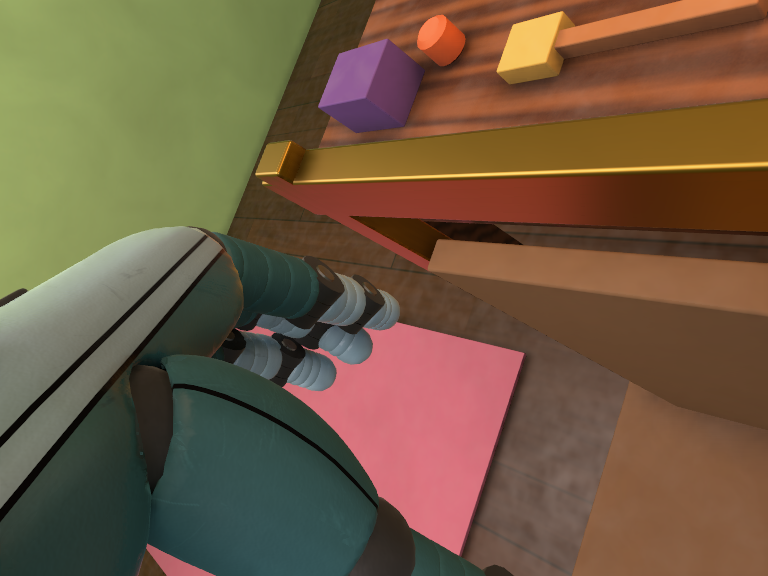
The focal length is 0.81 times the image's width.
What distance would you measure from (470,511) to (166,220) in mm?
1783

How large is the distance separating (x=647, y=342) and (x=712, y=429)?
284 millimetres

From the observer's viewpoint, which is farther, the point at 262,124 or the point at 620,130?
the point at 262,124

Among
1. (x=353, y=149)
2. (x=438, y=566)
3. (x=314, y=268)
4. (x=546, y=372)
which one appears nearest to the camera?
(x=438, y=566)

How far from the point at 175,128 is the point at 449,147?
2.51 meters

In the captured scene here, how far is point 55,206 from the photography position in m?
2.28

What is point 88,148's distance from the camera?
7.637 feet

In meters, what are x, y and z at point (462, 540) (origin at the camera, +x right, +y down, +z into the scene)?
(0.163, 0.524, 1.300)

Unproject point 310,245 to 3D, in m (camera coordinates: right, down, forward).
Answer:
(-0.255, -0.148, 2.176)

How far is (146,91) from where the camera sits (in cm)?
243.4

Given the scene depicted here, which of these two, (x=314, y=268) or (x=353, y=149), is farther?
(x=353, y=149)

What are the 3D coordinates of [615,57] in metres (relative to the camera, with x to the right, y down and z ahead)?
(0.184, -0.183, 0.498)

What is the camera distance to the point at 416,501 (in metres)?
1.42

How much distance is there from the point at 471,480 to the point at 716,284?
1176mm

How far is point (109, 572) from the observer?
0.212 feet

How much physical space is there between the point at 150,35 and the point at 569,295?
2.54 m

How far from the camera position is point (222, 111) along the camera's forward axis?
2.63m

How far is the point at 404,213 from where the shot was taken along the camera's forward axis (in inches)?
11.63

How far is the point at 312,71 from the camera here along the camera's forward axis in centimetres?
266.3

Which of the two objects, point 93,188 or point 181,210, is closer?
point 93,188

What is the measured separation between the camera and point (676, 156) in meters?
0.17

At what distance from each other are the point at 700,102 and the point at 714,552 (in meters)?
0.36

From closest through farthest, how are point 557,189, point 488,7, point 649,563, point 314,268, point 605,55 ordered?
point 314,268, point 557,189, point 605,55, point 649,563, point 488,7
